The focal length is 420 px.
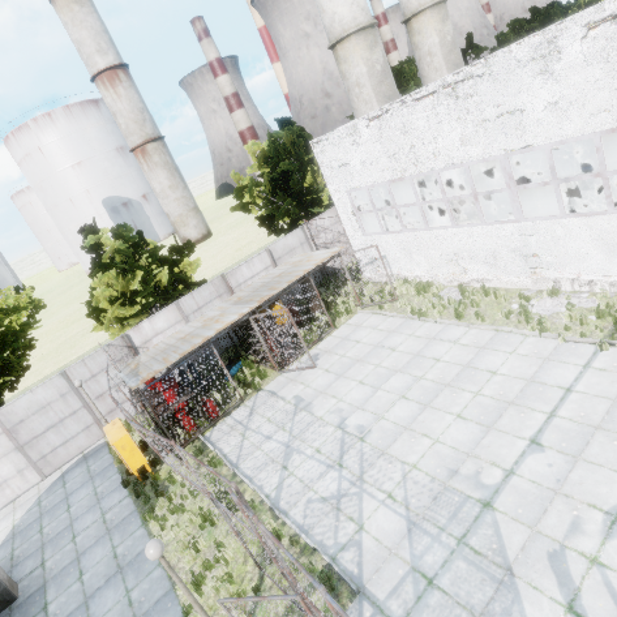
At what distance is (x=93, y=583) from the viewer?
11816mm

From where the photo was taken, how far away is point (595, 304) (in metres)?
13.6

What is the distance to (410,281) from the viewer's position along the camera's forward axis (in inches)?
796

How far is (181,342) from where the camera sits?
16872 mm

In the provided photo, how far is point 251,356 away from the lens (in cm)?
1976

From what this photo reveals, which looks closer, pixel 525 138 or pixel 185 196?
pixel 525 138

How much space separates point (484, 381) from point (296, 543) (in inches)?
270

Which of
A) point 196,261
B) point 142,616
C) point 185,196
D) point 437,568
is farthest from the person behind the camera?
point 185,196

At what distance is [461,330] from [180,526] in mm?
11148

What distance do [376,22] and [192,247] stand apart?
16252mm

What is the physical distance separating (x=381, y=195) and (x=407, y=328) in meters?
9.33

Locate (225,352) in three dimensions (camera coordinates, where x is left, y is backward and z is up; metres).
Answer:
(4.54, -22.47, -2.34)

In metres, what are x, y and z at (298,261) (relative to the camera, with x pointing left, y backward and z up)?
(0.56, -20.72, 2.38)

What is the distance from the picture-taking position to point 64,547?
13.7m

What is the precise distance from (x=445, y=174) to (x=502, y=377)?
17.3 meters

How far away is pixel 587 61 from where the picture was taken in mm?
10842

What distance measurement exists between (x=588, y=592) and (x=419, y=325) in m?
10.3

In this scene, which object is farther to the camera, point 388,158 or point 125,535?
point 388,158

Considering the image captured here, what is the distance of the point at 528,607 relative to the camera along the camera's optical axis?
24.5 ft

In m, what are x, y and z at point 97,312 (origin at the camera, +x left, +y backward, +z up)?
(10.88, -21.07, -0.17)

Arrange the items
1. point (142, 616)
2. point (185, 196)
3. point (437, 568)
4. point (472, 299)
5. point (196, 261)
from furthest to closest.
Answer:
point (185, 196), point (196, 261), point (472, 299), point (142, 616), point (437, 568)

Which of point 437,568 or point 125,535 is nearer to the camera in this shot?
point 437,568

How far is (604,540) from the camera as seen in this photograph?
310 inches
